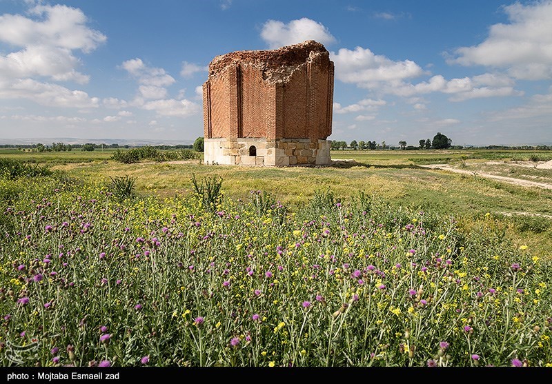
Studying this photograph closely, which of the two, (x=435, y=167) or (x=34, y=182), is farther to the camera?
(x=435, y=167)

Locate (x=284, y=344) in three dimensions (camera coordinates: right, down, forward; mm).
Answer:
(72, 1276, 2633)

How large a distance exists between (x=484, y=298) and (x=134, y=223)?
556 centimetres

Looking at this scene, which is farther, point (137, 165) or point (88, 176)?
point (137, 165)

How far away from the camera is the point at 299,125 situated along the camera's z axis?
24516 mm

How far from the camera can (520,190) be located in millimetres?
14617

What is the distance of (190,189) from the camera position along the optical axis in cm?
1208

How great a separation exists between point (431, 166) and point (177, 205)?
30.4 meters

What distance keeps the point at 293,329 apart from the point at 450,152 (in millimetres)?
83914

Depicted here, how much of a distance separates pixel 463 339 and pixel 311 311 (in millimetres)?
1250

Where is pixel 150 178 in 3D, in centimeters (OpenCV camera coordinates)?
(-638, -66, 1595)

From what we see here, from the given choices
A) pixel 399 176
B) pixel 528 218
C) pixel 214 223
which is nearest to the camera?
pixel 214 223

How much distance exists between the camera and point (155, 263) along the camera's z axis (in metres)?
3.21

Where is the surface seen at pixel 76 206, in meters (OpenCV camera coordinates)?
(-4.23, 0.31, 6.66)

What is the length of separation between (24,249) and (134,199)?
4.89 m

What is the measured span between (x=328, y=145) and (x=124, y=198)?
19873 millimetres

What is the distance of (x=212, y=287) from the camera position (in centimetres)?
284

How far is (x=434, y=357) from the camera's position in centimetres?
228

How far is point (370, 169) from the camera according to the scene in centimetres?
2238

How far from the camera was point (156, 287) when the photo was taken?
3.18m

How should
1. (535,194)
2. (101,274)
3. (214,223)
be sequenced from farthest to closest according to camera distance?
(535,194)
(214,223)
(101,274)

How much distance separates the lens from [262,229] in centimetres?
521

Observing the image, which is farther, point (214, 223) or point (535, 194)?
point (535, 194)
